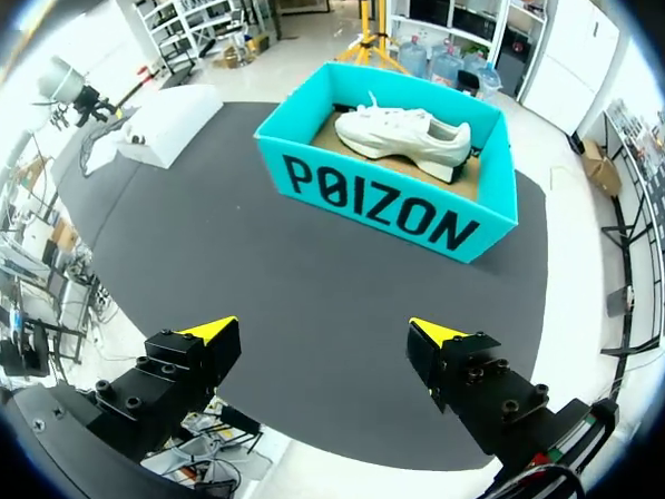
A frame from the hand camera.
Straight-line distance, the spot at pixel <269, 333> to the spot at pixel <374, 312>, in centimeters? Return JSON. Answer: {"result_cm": 17.9}
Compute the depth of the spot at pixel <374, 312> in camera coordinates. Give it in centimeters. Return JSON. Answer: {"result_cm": 37.2}
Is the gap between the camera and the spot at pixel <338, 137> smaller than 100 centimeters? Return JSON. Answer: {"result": true}
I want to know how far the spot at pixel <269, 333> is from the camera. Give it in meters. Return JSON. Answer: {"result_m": 0.370}
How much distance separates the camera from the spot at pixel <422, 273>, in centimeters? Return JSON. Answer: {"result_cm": 38.8}
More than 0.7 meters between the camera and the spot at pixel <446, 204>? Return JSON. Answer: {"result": false}
